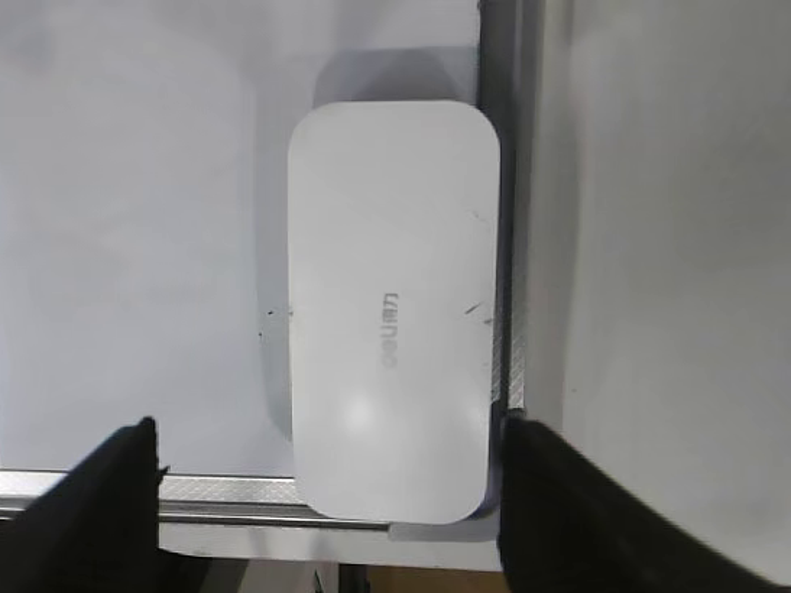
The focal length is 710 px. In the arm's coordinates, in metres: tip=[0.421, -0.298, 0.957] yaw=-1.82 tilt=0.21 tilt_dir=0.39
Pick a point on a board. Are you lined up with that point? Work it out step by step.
Board: at (83, 217)
Where the gripper would land: (358, 323)
Error right in the image ≈ -0.100 m
Error up in the image ≈ 0.026 m
Image right, in the arm's axes = (cos(yaw), sin(yaw)) = (cos(-1.82), sin(-1.82)) = (-0.247, -0.969)
Image up, in the arm's axes = (-sin(yaw), cos(yaw)) = (0.969, -0.247)
Move = error right × image right + error up × image up = -0.100 × (-0.247, -0.969) + 0.026 × (0.969, -0.247) = (0.050, 0.090) m
New position = tip + move = (0.421, -0.298) + (0.050, 0.090) = (0.471, -0.208) m
Distance to move = √(0.050² + 0.090²) = 0.103 m
Lined up (within 0.02 m)? 0.103 ≥ 0.02, so no
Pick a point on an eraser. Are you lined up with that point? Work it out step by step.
Eraser: at (394, 311)
Where the gripper would land: (358, 323)
Error right in the image ≈ 0.010 m
Error up in the image ≈ 0.004 m
Image right, in the arm's axes = (cos(yaw), sin(yaw)) = (cos(-1.82), sin(-1.82)) = (-0.247, -0.969)
Image up, in the arm's axes = (-sin(yaw), cos(yaw)) = (0.969, -0.247)
Move = error right × image right + error up × image up = 0.010 × (-0.247, -0.969) + 0.004 × (0.969, -0.247) = (0.001, -0.011) m
New position = tip + move = (0.421, -0.298) + (0.001, -0.011) = (0.422, -0.309) m
Distance to move = √(0.001² + (-0.011)²) = 0.011 m
Lined up (within 0.02 m)? 0.011 < 0.02, so yes
